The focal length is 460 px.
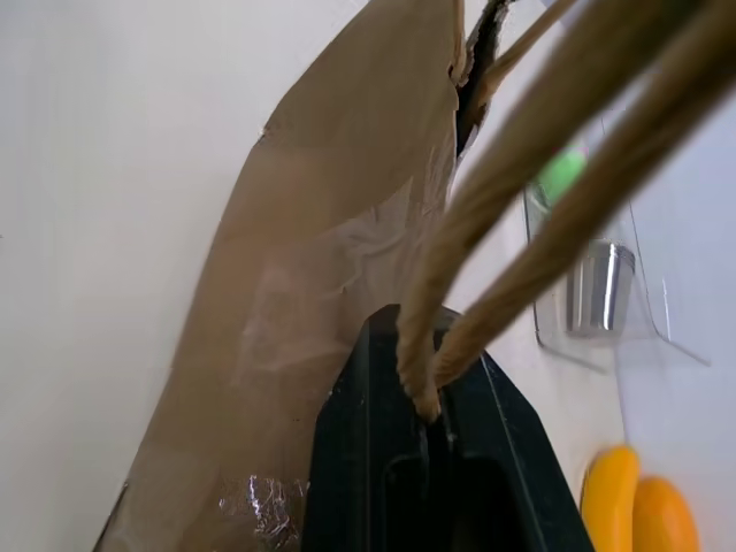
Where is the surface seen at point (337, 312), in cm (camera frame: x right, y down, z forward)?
(-0.6, 0.8, 11.1)

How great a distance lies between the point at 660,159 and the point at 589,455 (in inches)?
18.14

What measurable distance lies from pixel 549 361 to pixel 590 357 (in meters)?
0.10

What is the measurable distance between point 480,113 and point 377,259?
40mm

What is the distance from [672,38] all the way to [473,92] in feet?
0.12

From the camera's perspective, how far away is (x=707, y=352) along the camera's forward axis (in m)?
0.47

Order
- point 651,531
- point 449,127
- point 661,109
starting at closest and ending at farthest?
1. point 661,109
2. point 449,127
3. point 651,531

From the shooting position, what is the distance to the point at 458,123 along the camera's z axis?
0.334 feet

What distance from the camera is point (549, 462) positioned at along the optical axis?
0.194 feet

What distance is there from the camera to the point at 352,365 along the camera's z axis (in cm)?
6.9

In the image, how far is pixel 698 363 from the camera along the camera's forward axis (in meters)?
0.47

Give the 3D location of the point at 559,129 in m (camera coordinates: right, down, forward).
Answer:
(0.024, -0.018, 0.055)

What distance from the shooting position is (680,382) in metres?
0.48

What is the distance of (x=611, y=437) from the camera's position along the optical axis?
0.49 metres

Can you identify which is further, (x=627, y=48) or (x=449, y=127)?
(x=449, y=127)

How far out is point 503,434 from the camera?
60 mm

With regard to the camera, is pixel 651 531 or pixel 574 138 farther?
pixel 651 531

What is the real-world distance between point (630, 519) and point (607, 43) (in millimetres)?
473

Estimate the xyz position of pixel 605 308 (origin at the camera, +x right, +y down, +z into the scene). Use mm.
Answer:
(237, 30, 441)

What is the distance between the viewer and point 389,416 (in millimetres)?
60

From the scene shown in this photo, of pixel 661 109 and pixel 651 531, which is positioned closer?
pixel 661 109

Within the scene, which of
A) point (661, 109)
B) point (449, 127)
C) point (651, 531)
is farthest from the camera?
point (651, 531)

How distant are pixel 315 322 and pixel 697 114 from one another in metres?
0.08
